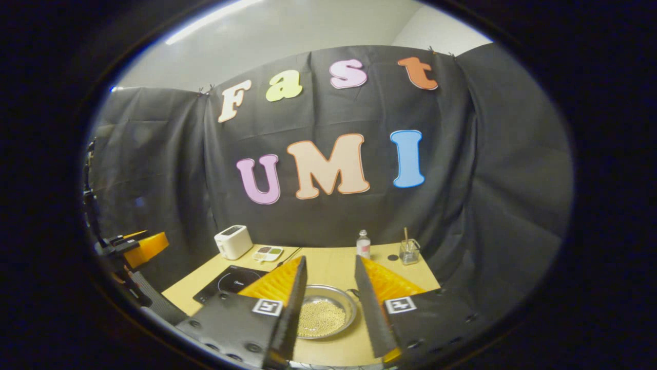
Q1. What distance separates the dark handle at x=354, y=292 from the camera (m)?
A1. I'd estimate 0.489 m.

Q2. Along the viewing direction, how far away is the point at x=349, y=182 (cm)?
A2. Maybe 79.4 cm.

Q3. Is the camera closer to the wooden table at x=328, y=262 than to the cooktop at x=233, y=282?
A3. Nope

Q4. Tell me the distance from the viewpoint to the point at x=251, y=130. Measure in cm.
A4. Somewhere near 77.9 cm.

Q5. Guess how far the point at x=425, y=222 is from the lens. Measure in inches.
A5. Approximately 30.2 in.

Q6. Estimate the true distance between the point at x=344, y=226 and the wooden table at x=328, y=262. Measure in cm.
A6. It comes to 22.9 cm.

